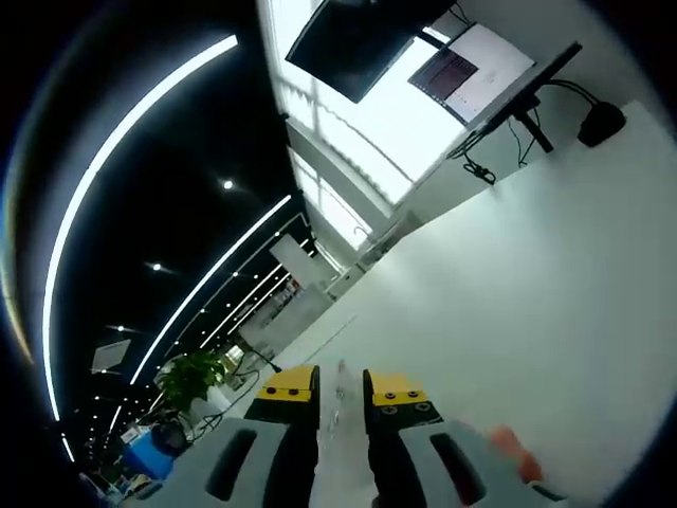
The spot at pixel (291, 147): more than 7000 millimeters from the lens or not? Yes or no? no
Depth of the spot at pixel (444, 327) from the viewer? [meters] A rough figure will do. 0.20 meters
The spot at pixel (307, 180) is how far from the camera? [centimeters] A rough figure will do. 355 centimeters
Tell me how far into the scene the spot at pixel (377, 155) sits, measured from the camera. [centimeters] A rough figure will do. 171 centimeters
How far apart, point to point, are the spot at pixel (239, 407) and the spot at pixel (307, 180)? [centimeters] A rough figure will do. 354 centimeters
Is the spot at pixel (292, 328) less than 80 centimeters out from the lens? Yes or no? no
